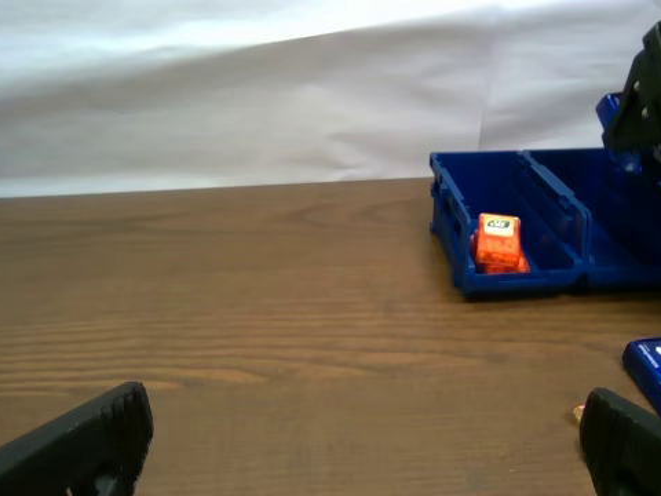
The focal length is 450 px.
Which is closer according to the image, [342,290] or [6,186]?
[342,290]

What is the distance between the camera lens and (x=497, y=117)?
56.8 cm

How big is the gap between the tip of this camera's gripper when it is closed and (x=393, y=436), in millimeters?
203

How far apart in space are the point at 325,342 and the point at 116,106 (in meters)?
0.418

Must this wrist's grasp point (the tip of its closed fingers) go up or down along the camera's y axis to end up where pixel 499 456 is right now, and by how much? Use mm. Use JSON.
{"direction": "down", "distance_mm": 89}

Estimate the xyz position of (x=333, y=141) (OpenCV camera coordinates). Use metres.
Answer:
(0.005, -0.140, 0.586)

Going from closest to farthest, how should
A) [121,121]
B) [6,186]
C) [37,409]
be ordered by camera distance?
1. [37,409]
2. [121,121]
3. [6,186]

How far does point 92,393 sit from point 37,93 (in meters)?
0.416

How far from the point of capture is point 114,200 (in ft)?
1.977

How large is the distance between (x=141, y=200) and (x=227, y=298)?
10.55 inches

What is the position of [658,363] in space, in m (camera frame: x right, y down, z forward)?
(0.219, 0.077, 0.282)

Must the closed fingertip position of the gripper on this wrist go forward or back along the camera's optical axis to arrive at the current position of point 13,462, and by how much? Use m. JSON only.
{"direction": "back", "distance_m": 0.028}

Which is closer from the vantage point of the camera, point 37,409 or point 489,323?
point 37,409

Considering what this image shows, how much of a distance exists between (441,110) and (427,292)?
0.906ft

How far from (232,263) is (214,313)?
7.6cm

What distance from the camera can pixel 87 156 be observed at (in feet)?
1.967

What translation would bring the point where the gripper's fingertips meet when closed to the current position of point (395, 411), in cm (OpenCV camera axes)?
(3.8, 7.2, 19.7)

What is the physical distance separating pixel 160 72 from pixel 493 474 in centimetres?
53.9

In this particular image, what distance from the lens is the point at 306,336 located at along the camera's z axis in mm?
360

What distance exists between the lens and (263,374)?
329mm

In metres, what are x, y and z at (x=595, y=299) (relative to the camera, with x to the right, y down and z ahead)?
(0.232, 0.045, 0.376)

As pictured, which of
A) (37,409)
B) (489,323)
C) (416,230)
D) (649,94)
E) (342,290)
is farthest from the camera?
(416,230)

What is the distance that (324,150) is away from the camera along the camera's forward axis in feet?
1.948

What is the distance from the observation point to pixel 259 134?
0.582 m

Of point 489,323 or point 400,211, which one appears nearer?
point 489,323

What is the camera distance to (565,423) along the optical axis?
27.6cm

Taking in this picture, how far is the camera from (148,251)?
1.595 ft
